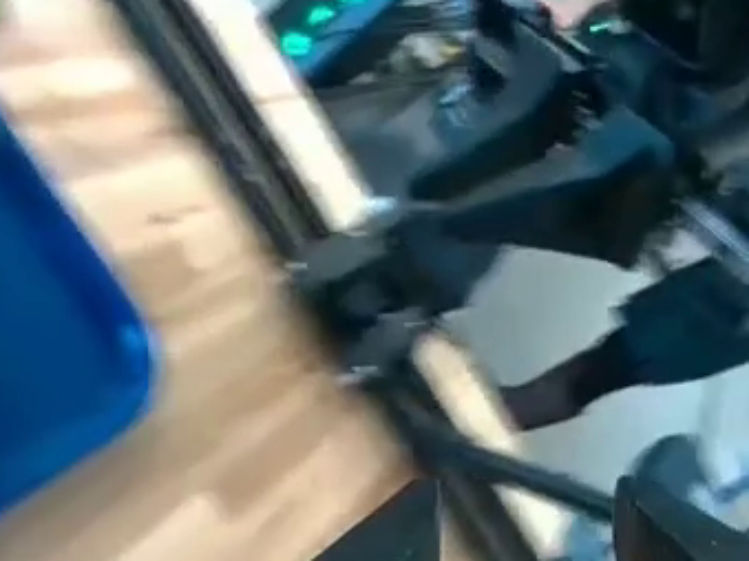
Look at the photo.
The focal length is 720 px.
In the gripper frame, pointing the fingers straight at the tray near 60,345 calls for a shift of 10.6in left and 2.8in down.
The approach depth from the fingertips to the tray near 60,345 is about 13.0in.
